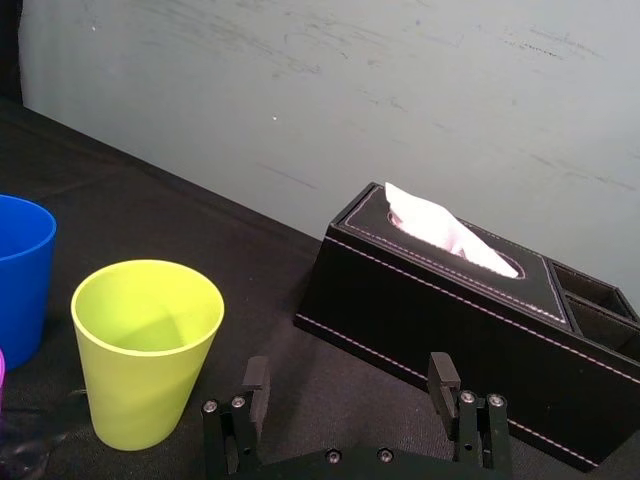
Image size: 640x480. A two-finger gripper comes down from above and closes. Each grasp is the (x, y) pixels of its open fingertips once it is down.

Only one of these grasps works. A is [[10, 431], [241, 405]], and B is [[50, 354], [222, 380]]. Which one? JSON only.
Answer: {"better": "B", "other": "slips"}

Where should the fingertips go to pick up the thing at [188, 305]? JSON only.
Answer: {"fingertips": [[45, 346], [235, 349]]}

